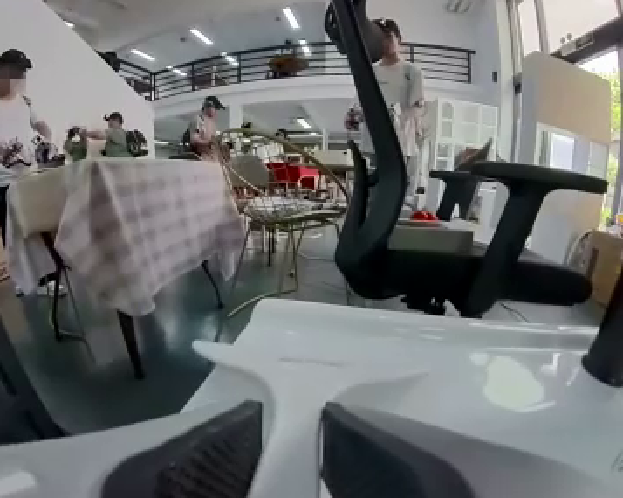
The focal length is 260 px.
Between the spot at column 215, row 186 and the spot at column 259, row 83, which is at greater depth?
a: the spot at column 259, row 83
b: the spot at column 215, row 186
a

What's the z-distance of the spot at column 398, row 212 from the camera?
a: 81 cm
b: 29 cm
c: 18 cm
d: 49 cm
d

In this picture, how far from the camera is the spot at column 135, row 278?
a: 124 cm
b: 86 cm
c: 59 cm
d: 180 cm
c

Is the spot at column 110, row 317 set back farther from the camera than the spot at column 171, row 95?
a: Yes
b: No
b

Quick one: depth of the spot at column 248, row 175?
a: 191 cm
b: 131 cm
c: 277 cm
a

